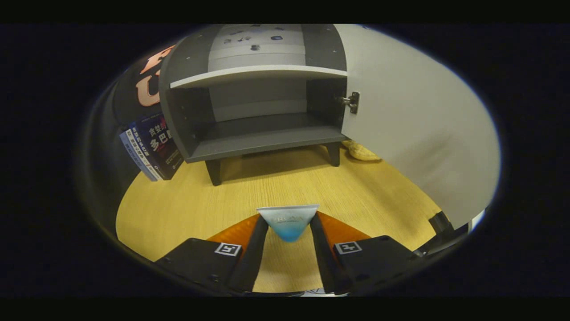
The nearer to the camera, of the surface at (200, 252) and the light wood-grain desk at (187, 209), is the surface at (200, 252).
